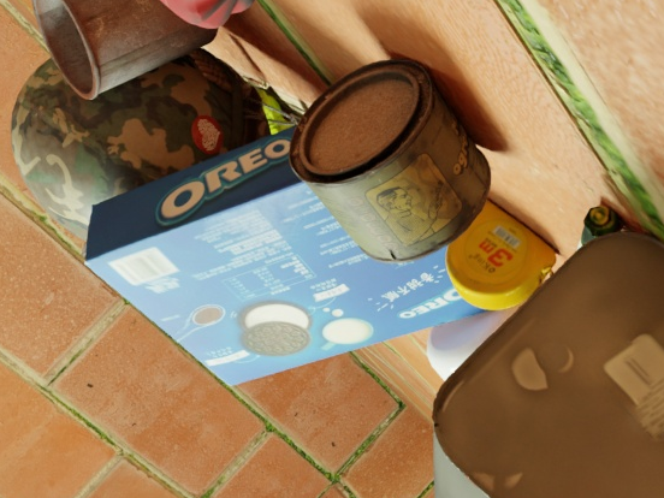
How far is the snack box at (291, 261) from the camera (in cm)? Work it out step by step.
Edges: (88, 228), (476, 309)
Real span ≈ 28.6 cm
Span in pixels = √((476 − 88)² + (309 − 228)²) = 396 px
Focal length ≈ 1100 px
Depth = focal length × real span / span in pixels = 1100 × 28.6 / 396 = 79.4 cm
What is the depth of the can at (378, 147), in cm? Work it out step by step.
Edges: (336, 83), (444, 246)
Real span ≈ 11.0 cm
Span in pixels = √((444 − 336)² + (246 − 83)²) = 196 px
Depth = focal length × real span / span in pixels = 1100 × 11.0 / 196 = 61.7 cm
